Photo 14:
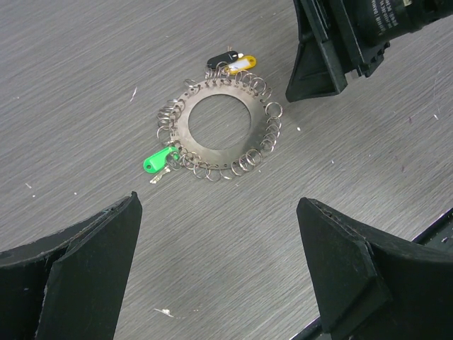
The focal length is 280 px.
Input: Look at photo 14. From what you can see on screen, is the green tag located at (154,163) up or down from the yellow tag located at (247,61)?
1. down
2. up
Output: 1. down
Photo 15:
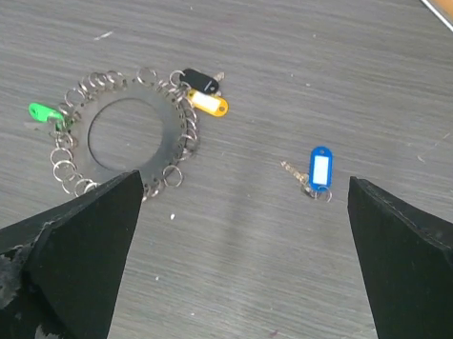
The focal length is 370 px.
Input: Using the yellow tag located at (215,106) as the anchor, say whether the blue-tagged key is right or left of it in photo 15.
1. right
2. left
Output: 1. right
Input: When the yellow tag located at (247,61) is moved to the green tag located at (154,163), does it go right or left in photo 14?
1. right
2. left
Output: 2. left
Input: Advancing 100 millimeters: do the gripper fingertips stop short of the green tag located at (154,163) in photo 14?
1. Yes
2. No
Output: 1. Yes
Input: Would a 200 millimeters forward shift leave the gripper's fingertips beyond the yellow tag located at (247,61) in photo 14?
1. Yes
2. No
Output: 2. No
